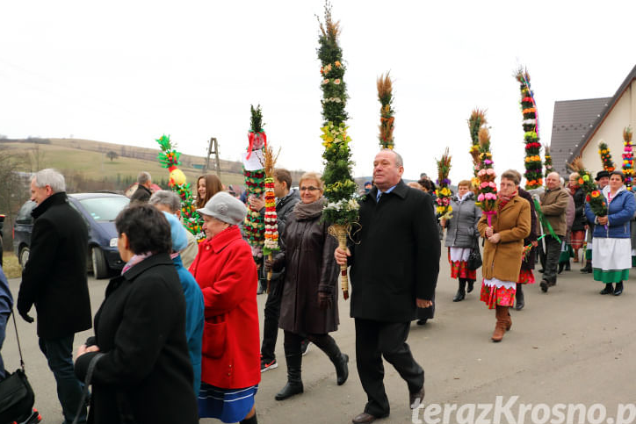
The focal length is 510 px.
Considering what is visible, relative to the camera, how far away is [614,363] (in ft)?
17.6

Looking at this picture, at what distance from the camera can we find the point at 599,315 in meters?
7.42

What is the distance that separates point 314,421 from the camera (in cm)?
424

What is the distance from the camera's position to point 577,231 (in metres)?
11.8

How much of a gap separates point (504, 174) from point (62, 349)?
5.35m

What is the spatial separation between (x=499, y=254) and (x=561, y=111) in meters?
30.0

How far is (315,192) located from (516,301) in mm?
4773

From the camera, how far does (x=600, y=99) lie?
32.5 metres

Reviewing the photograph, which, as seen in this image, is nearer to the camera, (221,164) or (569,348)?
(569,348)

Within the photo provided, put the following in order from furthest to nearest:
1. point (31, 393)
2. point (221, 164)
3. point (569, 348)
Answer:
point (221, 164)
point (569, 348)
point (31, 393)

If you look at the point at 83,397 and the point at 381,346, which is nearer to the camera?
the point at 83,397

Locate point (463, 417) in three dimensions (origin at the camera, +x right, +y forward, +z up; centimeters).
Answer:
(121, 423, -170)

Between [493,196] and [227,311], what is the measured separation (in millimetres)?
4189

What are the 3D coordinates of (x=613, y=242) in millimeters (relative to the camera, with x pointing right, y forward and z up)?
(5273, 9100, -549)

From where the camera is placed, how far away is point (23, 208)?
1355 centimetres

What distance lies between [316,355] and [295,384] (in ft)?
4.11

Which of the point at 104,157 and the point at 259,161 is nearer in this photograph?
the point at 259,161

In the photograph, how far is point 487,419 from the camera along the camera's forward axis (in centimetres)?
418

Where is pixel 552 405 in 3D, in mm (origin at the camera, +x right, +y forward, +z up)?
(2006, 4370, -1656)

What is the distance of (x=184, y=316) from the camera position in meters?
2.50

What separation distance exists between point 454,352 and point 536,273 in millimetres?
6448

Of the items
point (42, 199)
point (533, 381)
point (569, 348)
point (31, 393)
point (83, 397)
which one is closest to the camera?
point (83, 397)

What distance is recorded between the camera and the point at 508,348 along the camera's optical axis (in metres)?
6.03
